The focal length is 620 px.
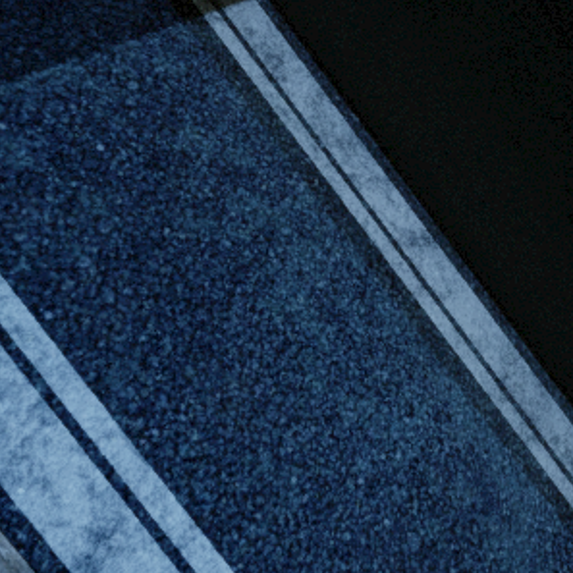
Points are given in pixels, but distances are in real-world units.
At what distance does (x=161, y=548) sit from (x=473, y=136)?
4.13 m

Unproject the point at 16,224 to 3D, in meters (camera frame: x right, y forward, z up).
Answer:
(-1.78, 4.20, 0.43)

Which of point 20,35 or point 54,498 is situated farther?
point 20,35

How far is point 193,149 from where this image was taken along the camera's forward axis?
508 centimetres

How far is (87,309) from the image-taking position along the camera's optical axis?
4258 millimetres

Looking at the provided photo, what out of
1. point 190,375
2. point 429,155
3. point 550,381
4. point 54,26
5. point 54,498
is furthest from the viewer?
point 550,381

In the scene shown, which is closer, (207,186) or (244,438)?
(244,438)

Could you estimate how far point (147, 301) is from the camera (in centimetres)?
448

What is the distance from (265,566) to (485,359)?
2913 millimetres

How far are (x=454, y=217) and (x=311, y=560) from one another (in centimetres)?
340

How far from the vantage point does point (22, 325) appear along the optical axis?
403cm

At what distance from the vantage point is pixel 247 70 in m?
5.64

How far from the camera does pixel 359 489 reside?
15.9 feet

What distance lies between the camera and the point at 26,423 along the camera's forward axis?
3873 millimetres

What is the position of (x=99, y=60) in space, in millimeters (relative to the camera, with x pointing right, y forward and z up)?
(-1476, 4896, 1813)

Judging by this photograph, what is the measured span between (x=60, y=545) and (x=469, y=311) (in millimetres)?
4092

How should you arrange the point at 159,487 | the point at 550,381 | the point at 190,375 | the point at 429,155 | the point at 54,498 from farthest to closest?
the point at 550,381 → the point at 429,155 → the point at 190,375 → the point at 159,487 → the point at 54,498

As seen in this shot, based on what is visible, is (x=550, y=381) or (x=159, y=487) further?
(x=550, y=381)

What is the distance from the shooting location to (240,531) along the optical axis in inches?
169

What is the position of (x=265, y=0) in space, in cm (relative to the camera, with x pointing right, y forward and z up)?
(-20, 605, 289)

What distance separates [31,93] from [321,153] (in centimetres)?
252

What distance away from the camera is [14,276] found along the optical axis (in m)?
4.09

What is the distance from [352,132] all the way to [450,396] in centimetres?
272
